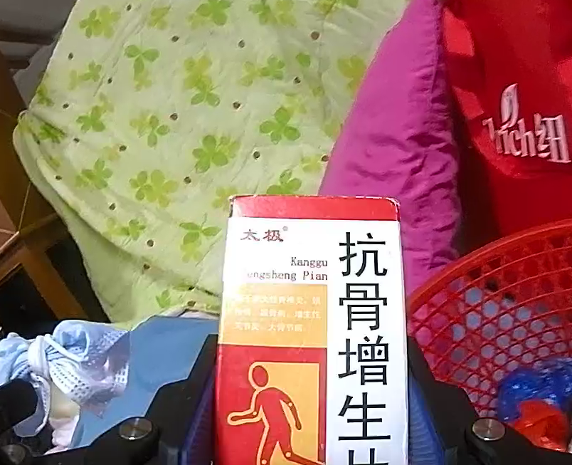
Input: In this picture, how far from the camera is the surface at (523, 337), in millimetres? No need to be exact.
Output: Close to 302 mm.
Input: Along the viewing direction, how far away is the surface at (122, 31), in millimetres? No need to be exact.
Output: Depth: 1103 mm.
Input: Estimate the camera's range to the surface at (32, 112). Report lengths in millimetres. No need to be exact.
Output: Approximately 1211 mm.
